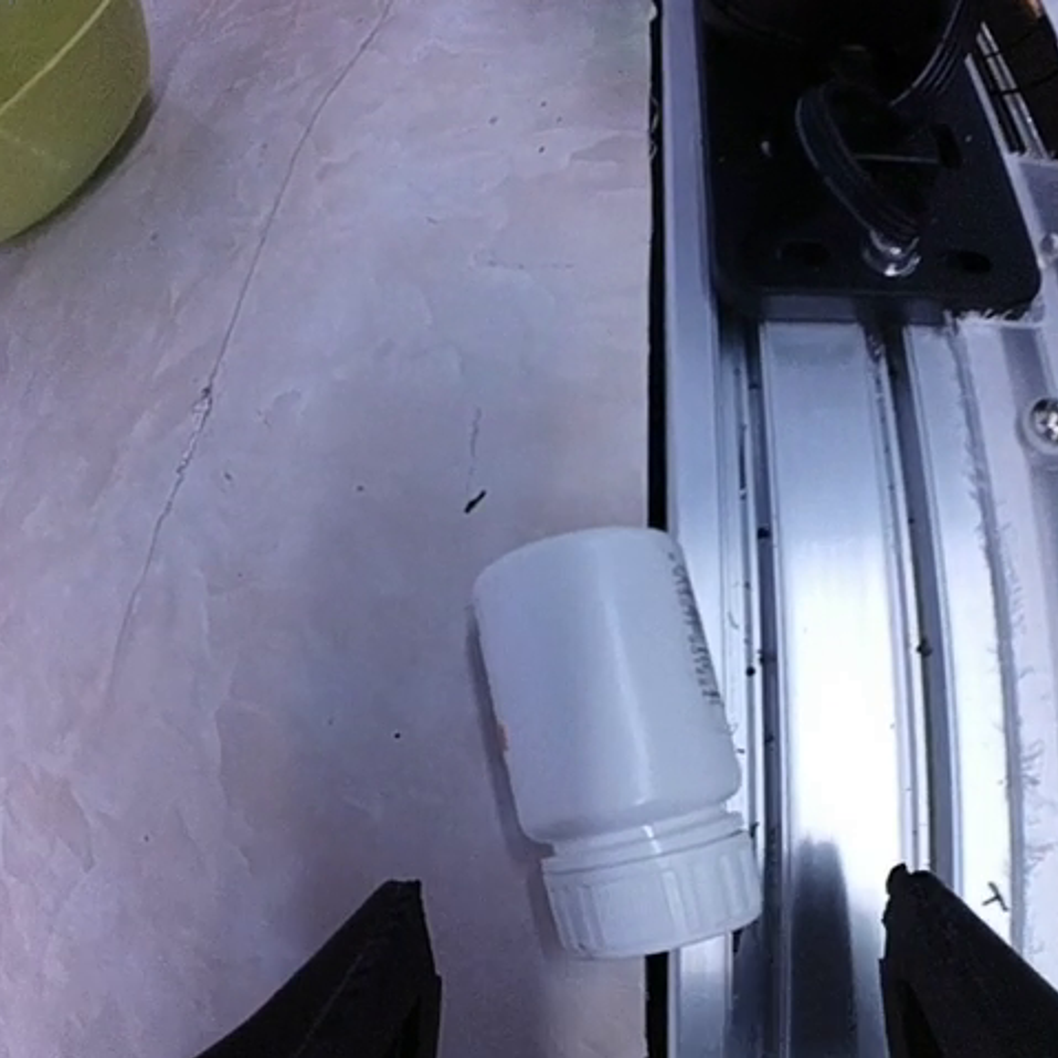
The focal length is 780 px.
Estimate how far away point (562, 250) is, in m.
0.160
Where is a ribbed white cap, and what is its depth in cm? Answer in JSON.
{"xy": [657, 904], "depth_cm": 9.5}
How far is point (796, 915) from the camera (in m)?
0.116
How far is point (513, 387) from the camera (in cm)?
15.0
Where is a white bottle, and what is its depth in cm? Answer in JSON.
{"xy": [617, 745], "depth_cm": 10.1}
